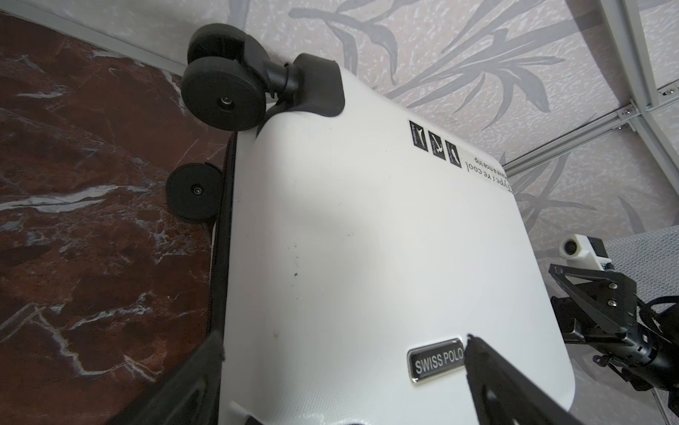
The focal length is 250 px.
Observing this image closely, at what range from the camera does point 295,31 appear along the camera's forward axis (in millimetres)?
356

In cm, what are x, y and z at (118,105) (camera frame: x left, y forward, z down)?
(25.9, 29.5, -11.7)

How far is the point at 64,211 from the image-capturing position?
9.43 inches

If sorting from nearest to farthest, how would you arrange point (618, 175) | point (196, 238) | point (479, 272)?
point (479, 272) → point (196, 238) → point (618, 175)

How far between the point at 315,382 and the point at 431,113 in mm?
553

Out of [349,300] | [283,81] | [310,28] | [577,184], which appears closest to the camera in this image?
[349,300]

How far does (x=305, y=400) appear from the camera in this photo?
10.5 cm

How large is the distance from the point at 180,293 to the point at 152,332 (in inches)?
1.50

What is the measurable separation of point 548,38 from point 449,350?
51.9 cm

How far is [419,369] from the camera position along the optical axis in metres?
0.141

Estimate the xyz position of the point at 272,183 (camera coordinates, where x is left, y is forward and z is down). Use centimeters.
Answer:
(3.7, 14.0, -1.5)

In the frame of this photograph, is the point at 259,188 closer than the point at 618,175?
Yes

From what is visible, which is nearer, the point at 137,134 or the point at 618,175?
the point at 137,134

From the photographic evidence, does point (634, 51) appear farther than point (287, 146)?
Yes

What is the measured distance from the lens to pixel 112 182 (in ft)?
0.878

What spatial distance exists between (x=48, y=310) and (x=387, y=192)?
0.296 m

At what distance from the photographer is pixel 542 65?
46.0 centimetres

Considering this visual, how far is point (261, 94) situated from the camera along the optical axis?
0.170 metres

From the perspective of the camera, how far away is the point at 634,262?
514 millimetres

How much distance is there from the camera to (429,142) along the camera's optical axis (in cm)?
24.7

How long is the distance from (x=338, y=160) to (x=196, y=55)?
0.117 m

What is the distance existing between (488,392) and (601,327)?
33.1 cm

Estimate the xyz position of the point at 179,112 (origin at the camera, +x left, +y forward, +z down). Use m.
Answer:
(0.211, 0.333, -0.124)
